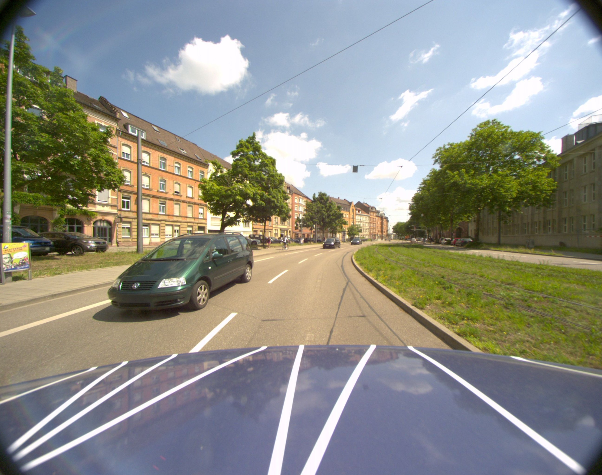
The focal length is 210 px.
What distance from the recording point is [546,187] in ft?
75.1

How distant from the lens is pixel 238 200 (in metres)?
19.4

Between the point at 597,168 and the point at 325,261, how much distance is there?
32934 mm

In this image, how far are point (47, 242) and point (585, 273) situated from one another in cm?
2686

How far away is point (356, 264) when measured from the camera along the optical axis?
11727 millimetres

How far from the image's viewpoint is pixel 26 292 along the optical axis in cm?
612

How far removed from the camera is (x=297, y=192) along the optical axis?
74.3 m

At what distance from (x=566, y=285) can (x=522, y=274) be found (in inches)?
65.6

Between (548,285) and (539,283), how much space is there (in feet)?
0.87

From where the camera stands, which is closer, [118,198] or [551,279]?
[551,279]

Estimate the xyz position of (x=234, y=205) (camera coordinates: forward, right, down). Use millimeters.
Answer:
(23081, -7416, -3801)

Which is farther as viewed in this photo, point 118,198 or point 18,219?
point 118,198

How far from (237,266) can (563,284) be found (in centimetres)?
1014

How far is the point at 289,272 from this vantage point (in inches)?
406

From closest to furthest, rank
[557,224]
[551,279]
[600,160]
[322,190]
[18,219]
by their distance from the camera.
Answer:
[551,279], [18,219], [600,160], [557,224], [322,190]

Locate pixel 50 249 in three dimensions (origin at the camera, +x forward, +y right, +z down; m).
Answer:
(12.46, -14.85, 0.59)

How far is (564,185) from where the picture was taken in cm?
2802

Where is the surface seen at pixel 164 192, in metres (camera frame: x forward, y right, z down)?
(31.99, -20.89, -7.11)

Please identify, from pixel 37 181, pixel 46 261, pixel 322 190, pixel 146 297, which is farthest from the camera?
pixel 322 190

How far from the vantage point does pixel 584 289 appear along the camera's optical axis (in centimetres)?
610

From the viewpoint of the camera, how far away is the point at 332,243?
31207 millimetres

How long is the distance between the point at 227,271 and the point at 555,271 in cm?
1329

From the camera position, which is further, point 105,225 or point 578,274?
point 105,225
